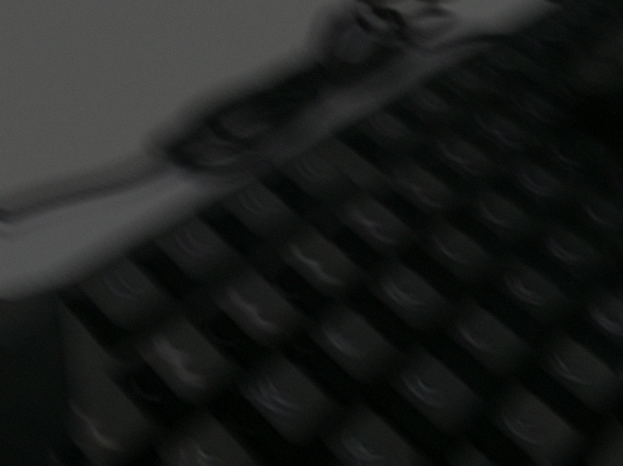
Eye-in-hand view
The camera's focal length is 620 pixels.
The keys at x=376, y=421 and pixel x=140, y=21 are 182mm apart.
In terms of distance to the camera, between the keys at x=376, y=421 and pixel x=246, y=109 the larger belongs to pixel x=246, y=109.
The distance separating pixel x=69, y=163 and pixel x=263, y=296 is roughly 85mm.
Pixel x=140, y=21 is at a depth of 235mm.
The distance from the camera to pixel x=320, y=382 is 126mm.
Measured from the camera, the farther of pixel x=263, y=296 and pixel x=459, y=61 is pixel x=459, y=61.
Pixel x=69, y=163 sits 182mm from the camera.
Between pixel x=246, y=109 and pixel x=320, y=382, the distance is 106mm.
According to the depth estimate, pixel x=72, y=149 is 186mm from the camera.
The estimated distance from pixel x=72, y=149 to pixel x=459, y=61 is 127mm.
